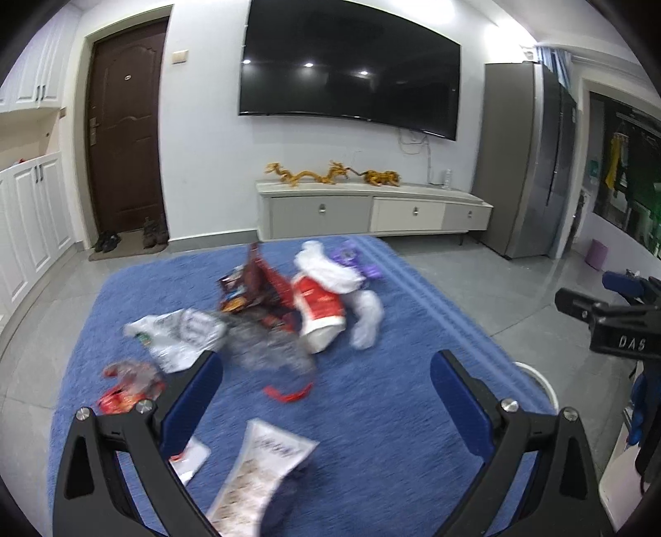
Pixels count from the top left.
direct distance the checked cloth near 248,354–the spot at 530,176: no checked cloth in view
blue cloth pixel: 372,413
